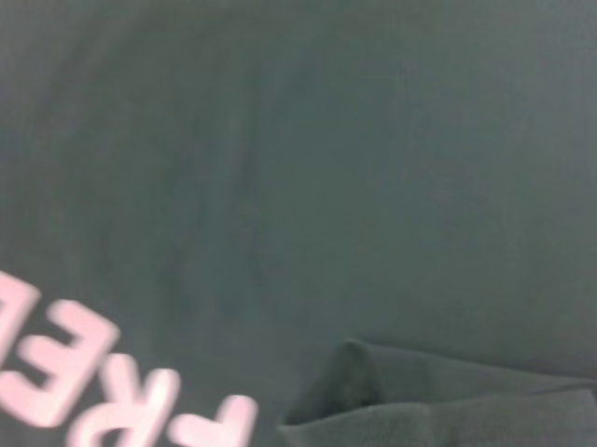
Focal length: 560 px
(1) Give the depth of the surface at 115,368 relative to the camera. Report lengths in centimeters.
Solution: The depth is 25.3 cm.
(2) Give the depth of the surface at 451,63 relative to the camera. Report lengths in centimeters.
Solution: The depth is 33.8 cm.
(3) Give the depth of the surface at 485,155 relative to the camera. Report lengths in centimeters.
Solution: The depth is 30.8 cm.
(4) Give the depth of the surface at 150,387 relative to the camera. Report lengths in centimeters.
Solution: The depth is 24.9 cm.
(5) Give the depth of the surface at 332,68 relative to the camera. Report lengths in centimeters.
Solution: The depth is 33.5 cm.
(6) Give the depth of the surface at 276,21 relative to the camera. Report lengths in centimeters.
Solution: The depth is 35.1 cm.
